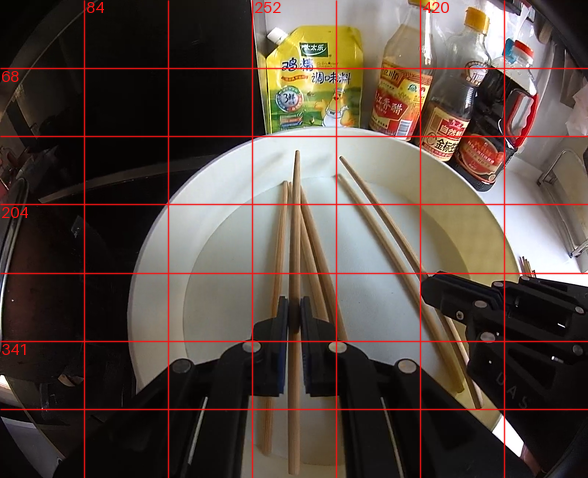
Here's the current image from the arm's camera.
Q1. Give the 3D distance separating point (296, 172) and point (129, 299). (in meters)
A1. 0.163 meters

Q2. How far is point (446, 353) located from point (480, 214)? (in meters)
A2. 0.124 meters

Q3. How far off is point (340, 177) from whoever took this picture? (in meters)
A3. 0.223 meters

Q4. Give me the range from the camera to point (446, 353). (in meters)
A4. 0.137 meters

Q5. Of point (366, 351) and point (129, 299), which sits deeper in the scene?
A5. point (366, 351)

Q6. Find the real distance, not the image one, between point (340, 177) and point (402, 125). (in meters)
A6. 0.118 meters

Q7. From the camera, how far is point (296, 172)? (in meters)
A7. 0.189 meters

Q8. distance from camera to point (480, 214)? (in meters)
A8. 0.149 meters

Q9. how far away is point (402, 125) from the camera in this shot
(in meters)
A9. 0.228 meters

